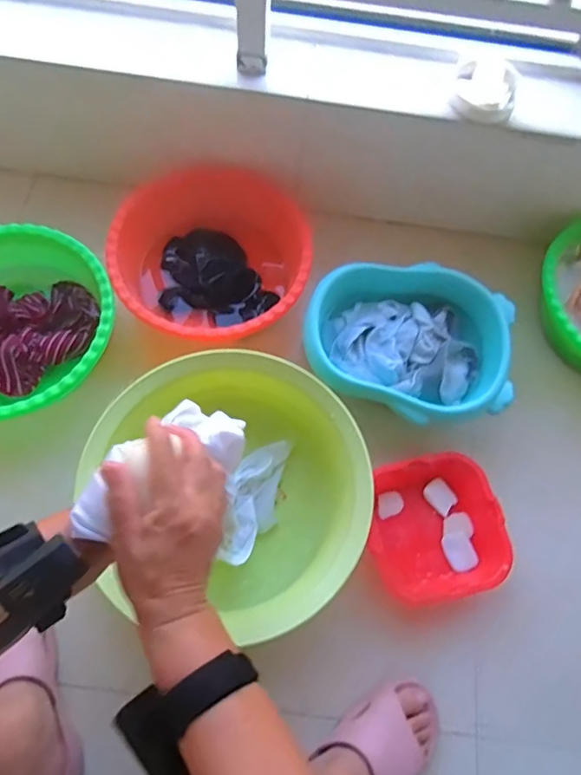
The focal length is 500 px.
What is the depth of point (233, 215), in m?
0.749
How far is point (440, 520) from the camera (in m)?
0.680
